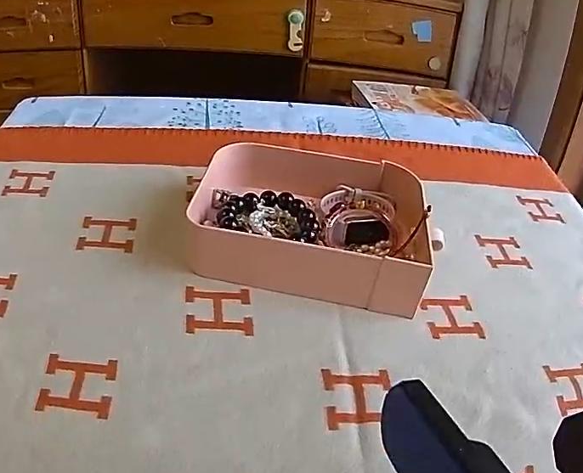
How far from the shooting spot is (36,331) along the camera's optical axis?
1.041ft

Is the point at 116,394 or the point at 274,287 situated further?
the point at 274,287

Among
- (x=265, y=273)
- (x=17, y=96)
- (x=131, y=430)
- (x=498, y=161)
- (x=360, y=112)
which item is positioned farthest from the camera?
(x=17, y=96)

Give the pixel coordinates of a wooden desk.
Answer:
[202, 18]

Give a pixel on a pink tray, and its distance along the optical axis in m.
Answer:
[294,273], 0.368 m

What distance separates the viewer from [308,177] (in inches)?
18.36

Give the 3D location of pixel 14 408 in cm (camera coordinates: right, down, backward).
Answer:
(-16.1, 10.5, -26.9)

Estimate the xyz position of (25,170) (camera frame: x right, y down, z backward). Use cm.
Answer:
(-25.8, -6.7, -46.4)

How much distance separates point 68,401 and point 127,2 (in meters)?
0.965

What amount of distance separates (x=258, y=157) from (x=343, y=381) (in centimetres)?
21.9

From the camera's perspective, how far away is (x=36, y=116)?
21.84 inches

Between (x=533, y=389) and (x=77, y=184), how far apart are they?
423 mm

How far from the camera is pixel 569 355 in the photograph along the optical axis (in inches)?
14.38

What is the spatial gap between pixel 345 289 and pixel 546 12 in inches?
36.61

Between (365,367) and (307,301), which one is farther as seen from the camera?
(307,301)

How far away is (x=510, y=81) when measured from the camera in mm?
1096

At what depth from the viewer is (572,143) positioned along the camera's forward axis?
36.88 inches

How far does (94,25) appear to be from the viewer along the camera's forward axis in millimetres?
1031

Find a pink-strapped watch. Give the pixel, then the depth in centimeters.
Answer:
[359,227], 41.8 centimeters

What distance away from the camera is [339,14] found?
105.0 centimetres
